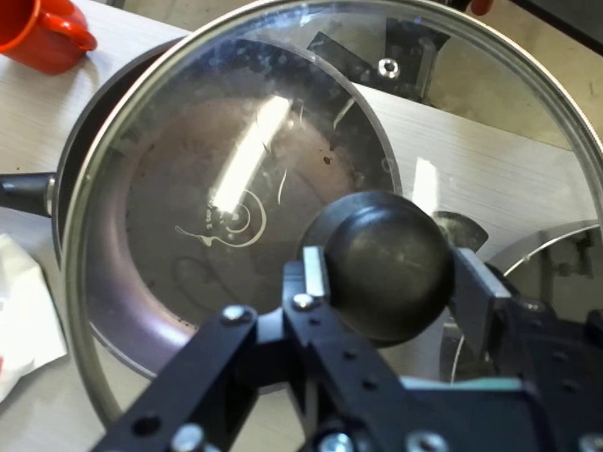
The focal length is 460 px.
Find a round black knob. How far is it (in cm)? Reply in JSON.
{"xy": [382, 240], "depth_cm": 15.7}
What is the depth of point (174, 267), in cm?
21.0
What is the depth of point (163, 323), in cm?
20.9
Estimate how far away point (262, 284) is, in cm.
20.7
